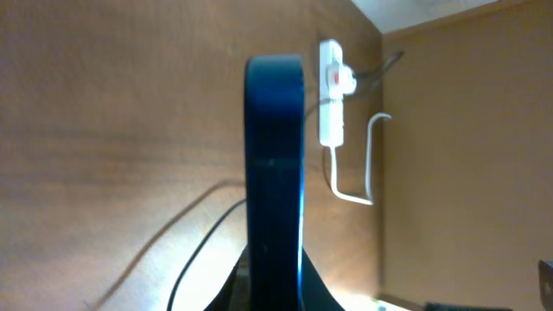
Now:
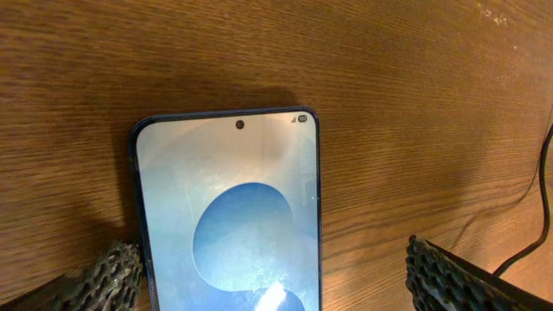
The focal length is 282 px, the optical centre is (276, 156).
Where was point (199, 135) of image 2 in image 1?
out of view
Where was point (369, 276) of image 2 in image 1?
[124, 193]
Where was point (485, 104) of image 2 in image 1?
[230, 100]
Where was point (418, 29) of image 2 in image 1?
[157, 44]
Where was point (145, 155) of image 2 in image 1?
out of view
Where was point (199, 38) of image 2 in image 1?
out of view
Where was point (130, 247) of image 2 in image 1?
out of view
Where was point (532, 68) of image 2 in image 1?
hidden
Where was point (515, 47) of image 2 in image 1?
hidden
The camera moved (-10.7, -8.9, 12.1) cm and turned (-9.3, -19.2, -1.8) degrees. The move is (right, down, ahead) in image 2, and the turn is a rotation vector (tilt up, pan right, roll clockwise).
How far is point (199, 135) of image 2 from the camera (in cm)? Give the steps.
In image 1: out of view, so can't triangulate
Estimated depth ≈ 9.6 cm
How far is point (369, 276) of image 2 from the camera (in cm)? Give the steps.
In image 1: (124, 193)
Lens distortion: small
Without the rotation = (124, 193) rotated by (9.3, 19.2, 1.8) degrees = (231, 142)
Disparity in x = 231 - 369 = -138 px
Pixels from centre = 231 - 276 = -45 px
Depth = (focal length · move right - pixels from centre · move ahead) / disparity = (282 · (-10.7) - (-45) · 12.1) / (-138) = (-3017.4 - (-544.5)) / (-138) = -2472.9 / (-138) = 17.9 cm
